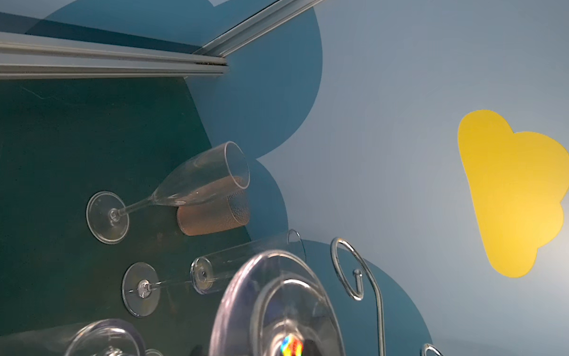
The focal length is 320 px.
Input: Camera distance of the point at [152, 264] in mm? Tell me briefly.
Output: Somewhere near 466 millimetres.
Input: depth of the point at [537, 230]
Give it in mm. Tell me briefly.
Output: Close to 724 millimetres.
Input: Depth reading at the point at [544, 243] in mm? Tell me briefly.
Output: I'd say 729 millimetres.
